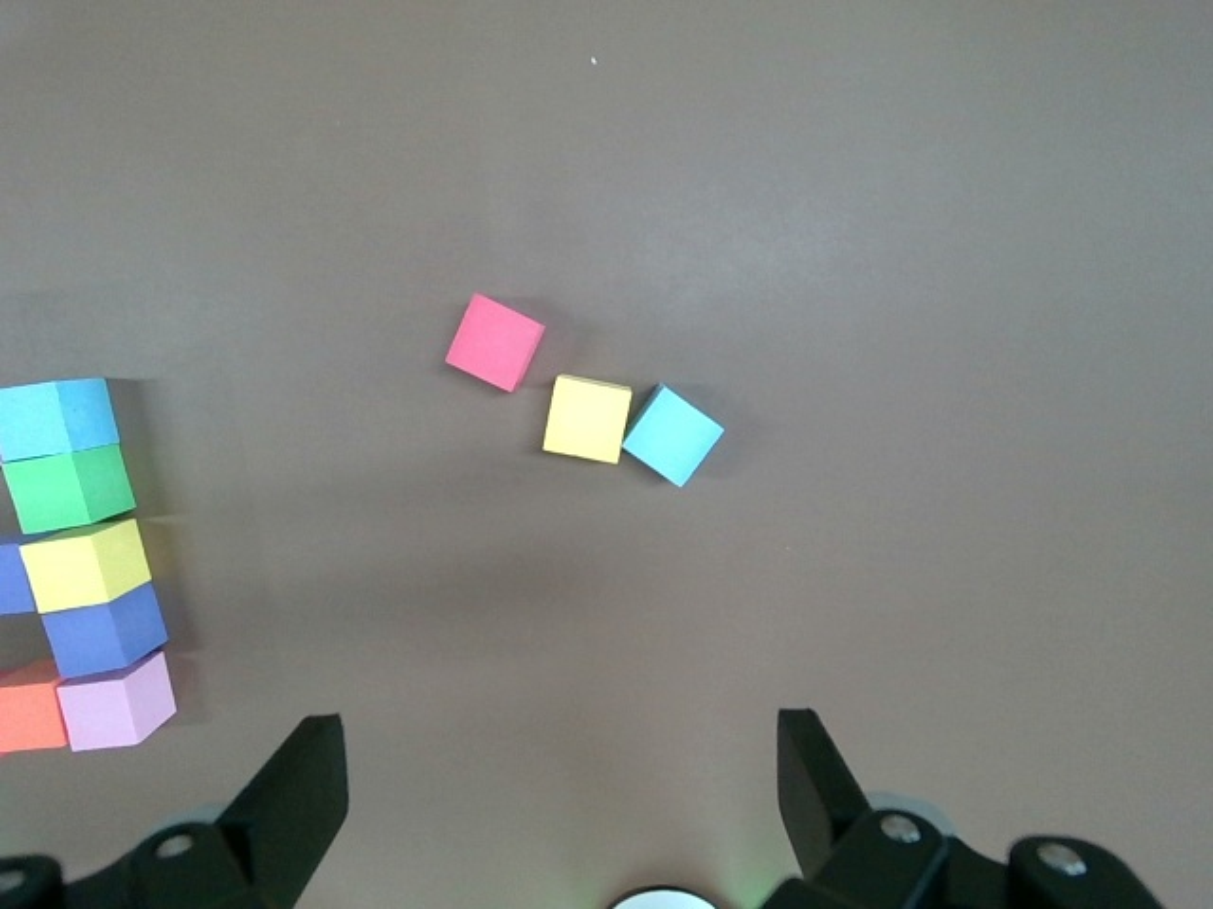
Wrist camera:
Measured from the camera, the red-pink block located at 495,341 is 582 millimeters away.
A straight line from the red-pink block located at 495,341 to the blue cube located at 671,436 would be 160 millimeters long.
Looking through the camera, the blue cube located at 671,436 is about 594 millimeters away.
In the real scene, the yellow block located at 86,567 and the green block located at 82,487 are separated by 68 millimeters, point to point.
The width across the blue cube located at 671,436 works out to 65 millimeters.
